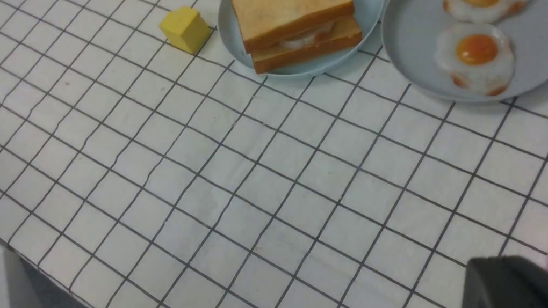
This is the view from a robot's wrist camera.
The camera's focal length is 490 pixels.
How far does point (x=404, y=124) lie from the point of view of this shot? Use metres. The camera is 0.469 metres from point (x=404, y=124).
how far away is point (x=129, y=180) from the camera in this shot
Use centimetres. Somewhere near 52.9 centimetres.
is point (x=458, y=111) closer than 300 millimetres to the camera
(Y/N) N
